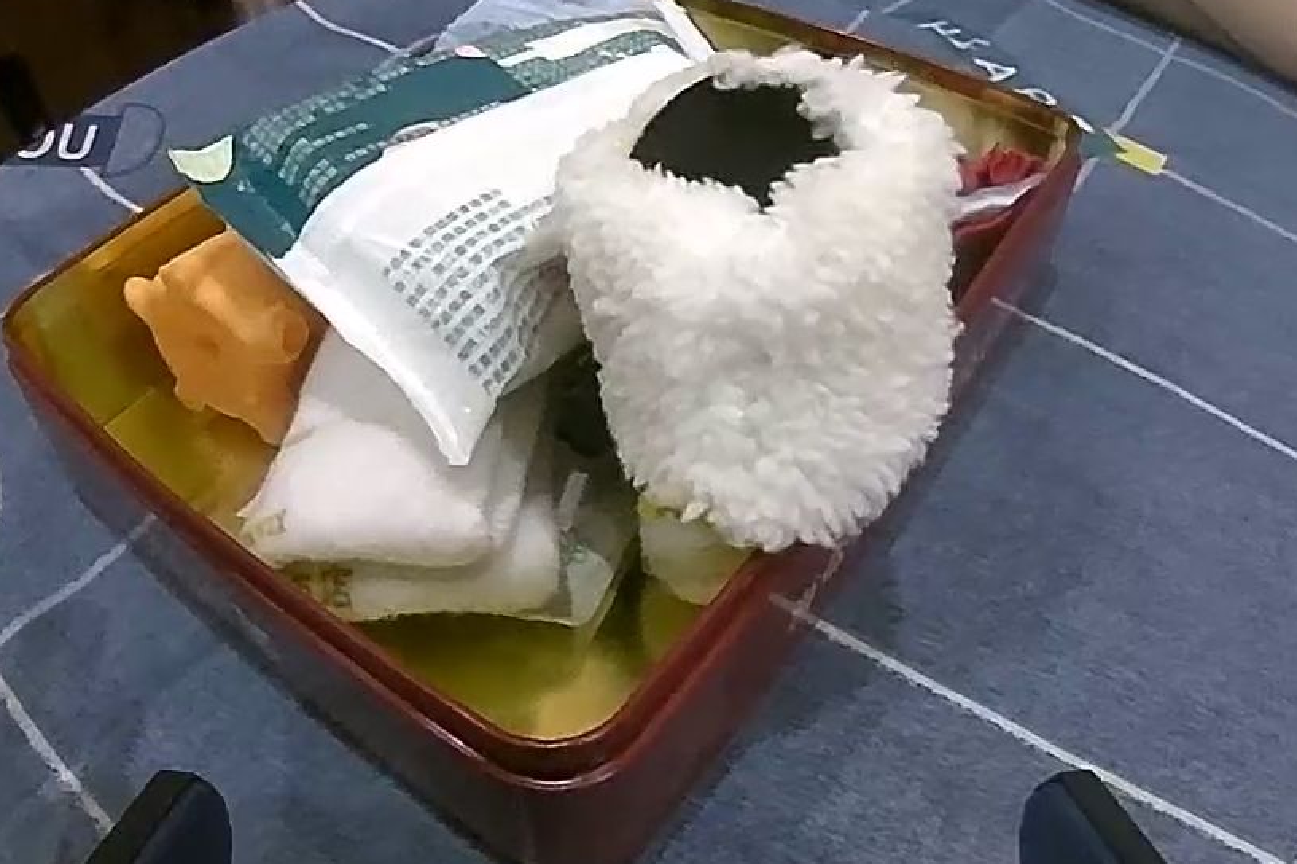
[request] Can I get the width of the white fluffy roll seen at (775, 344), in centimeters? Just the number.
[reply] 5.5
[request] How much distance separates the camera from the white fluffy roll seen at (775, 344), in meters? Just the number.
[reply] 0.127
